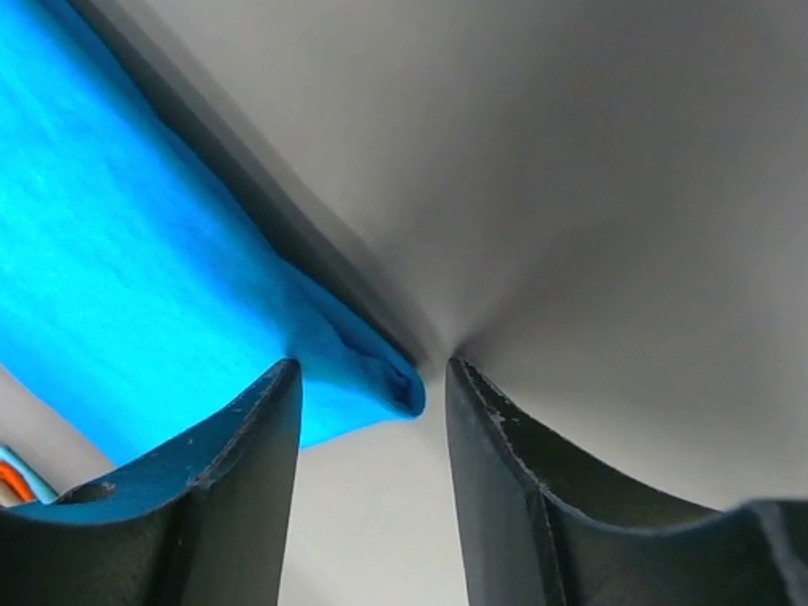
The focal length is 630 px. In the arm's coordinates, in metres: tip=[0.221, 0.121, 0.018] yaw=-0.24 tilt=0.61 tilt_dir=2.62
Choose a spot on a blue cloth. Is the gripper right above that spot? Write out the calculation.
Blue cloth: pixel (42, 199)
Going straight down, the gripper lands at: (385, 356)
Gap right in the picture ~ -0.102 m
Gap up in the picture ~ 0.017 m
Picture right, in the arm's axes = (cos(yaw), sin(yaw)) = (cos(-0.24), sin(-0.24)) = (0.971, -0.238)
Picture up, in the arm's axes = (-sin(yaw), cos(yaw)) = (0.238, 0.971)
Move = gap right * picture right + gap up * picture up = -0.102 * (0.971, -0.238) + 0.017 * (0.238, 0.971) = (-0.095, 0.041) m
Goal = tip + move = (0.221, 0.121) + (-0.095, 0.041) = (0.126, 0.162) m
Distance to move = sqrt((-0.095)**2 + 0.041**2) = 0.103 m
Lined up (within 0.02 m)? 0.103 >= 0.02, so no
